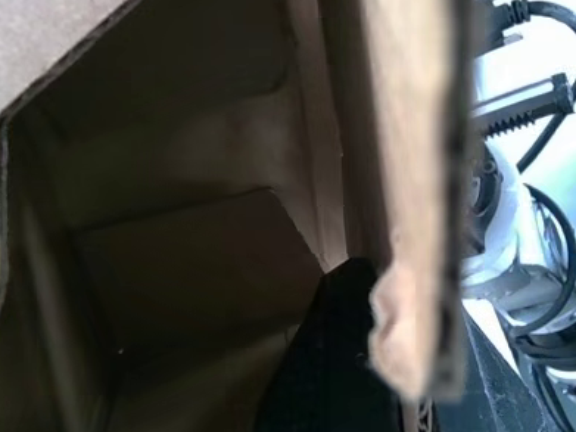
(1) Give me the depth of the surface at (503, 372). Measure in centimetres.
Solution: 7.0 centimetres.
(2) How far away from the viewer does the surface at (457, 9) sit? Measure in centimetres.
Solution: 5.0 centimetres.
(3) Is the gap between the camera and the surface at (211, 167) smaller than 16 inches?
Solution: Yes.
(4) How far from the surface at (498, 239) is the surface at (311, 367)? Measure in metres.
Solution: 0.192 metres.
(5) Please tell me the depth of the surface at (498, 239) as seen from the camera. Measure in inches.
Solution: 9.5 inches.
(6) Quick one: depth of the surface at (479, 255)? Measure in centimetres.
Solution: 24.4 centimetres.
